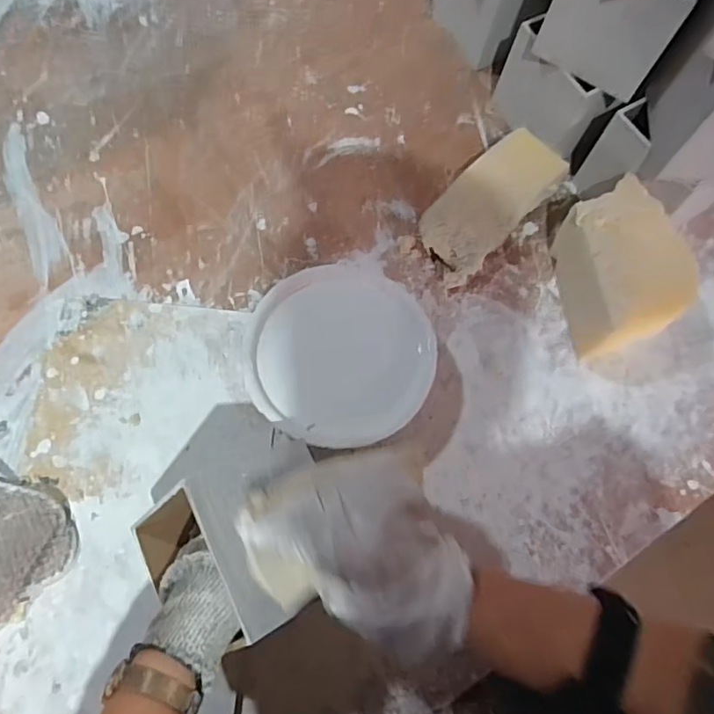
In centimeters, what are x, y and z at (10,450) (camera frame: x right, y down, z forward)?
(-32.5, 8.7, 50.8)

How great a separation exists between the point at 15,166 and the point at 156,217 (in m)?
0.178

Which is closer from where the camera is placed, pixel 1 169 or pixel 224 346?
pixel 224 346

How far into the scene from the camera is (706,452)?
555 mm

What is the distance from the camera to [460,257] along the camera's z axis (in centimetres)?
59.4

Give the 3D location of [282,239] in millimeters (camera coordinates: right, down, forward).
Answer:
(-82, -128, 604)

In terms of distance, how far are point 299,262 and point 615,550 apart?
1.372 feet

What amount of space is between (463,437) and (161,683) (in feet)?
1.096

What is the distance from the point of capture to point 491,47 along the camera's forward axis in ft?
2.268

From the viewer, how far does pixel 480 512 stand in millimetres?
522

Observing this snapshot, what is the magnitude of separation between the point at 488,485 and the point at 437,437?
0.065 meters

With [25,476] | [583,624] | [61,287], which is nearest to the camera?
[583,624]

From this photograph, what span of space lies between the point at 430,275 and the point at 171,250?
0.280m

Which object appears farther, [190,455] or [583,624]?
[190,455]

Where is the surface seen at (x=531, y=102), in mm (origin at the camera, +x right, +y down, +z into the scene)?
(193, -283, 624)

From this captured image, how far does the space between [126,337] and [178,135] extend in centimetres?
25.0

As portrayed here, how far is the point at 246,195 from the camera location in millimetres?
615

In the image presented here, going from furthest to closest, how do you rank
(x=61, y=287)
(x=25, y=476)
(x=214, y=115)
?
1. (x=214, y=115)
2. (x=61, y=287)
3. (x=25, y=476)

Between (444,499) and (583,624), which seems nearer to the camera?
(583,624)

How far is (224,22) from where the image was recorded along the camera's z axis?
2.275 feet

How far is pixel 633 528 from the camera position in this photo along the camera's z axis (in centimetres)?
52.6

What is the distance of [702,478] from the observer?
21.42 inches

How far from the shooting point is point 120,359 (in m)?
0.542
